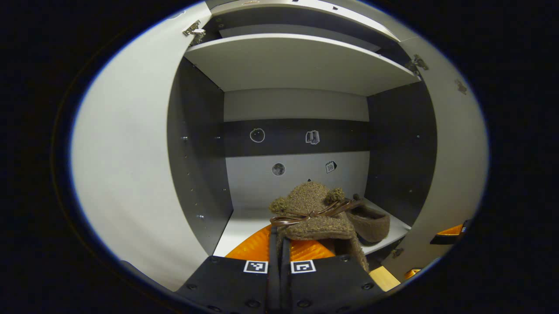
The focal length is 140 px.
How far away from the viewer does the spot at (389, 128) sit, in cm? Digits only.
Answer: 32
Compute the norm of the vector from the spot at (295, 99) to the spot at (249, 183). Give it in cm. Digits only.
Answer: 33
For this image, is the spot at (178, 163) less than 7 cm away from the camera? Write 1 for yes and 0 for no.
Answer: 0
